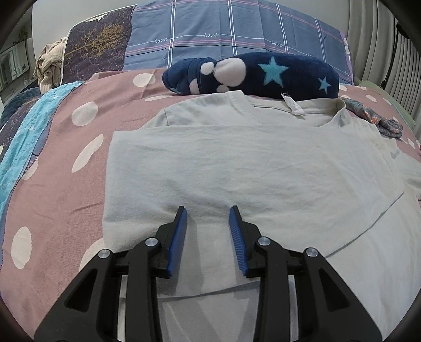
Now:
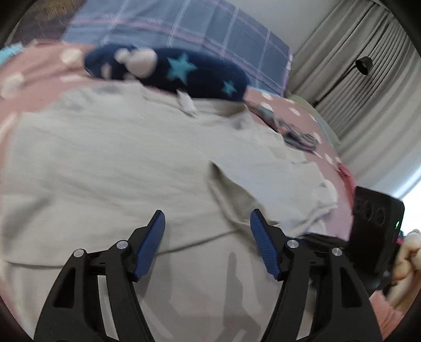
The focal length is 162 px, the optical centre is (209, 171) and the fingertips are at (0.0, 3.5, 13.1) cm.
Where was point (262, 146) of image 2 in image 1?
[365, 139]
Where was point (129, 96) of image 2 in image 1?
[235, 104]
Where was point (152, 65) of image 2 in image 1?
[243, 72]
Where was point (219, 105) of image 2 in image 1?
[321, 103]
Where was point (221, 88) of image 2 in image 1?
[318, 86]
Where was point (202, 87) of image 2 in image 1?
[298, 87]
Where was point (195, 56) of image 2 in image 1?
[282, 56]
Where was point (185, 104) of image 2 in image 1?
[291, 106]
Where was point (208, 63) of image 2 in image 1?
[297, 62]
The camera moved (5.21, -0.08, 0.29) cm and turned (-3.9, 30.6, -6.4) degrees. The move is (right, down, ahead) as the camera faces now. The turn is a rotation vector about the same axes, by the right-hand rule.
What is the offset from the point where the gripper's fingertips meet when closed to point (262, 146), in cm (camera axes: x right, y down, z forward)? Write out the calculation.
Match in image 1: (365, 139)
Lens distortion: too large to triangulate
Depth by eye ≈ 29.4 cm
Right of the camera ≈ 10.2 cm
Down from the camera ≈ -4.8 cm
Offset = (right, down, depth) − fingertips = (10.2, -4.8, 29.4) − (0.0, 3.5, 13.1) = (10.2, -8.3, 16.3) cm
Would the fingertips close on that exact spot? no
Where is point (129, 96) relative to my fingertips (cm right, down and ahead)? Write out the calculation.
Match in image 1: (235, 104)
Lens distortion: too large to triangulate
Depth by eye ≈ 19.4 cm
Right of the camera ≈ -11.5 cm
Down from the camera ≈ -10.8 cm
Offset = (right, down, depth) − fingertips = (-11.5, -10.8, 19.4) − (0.0, 3.5, 13.1) = (-11.5, -14.3, 6.3) cm
Would the fingertips close on that exact spot? no
